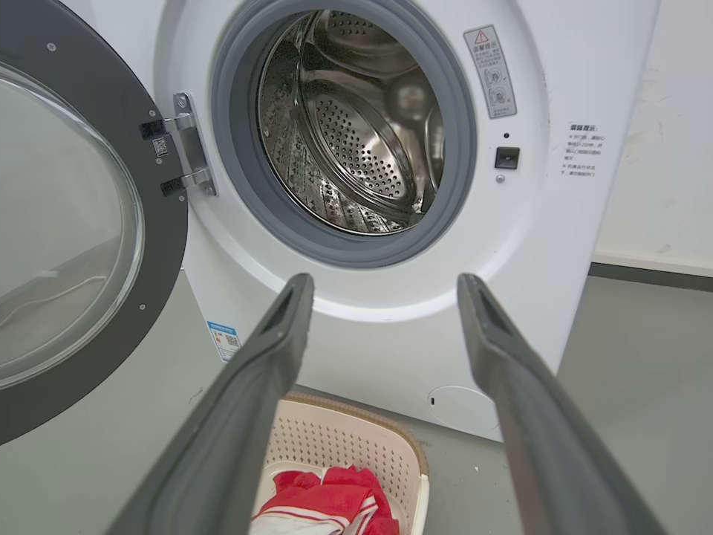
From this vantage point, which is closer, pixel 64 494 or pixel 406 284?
pixel 406 284

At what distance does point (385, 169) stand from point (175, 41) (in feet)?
1.512

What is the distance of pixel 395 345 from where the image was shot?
0.546 m

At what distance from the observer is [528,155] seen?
353mm

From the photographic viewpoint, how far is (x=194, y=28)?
0.432m

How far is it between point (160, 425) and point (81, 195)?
1.589ft

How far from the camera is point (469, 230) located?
42.3cm

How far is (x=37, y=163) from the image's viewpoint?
38.2 centimetres

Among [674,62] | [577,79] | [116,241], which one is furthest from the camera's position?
[674,62]

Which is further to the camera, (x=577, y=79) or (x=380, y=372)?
(x=380, y=372)

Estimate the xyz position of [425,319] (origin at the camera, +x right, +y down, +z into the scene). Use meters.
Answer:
(0.094, 0.070, 0.495)

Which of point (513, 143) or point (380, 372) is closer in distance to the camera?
point (513, 143)

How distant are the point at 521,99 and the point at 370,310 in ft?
1.099

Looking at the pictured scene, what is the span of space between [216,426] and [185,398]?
0.799m

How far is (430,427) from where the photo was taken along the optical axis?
2.119 feet

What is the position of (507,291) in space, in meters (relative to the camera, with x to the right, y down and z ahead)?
(0.176, 0.029, 0.421)

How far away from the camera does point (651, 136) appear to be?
743 millimetres

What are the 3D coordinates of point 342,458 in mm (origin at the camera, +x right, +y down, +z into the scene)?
(-23, 294, 567)

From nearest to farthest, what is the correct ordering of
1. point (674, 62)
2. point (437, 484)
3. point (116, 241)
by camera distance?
point (116, 241) < point (437, 484) < point (674, 62)

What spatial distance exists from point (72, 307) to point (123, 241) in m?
0.096

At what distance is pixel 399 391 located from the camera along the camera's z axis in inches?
23.80

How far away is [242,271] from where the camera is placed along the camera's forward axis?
1.963 feet

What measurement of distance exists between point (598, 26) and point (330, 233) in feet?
1.305
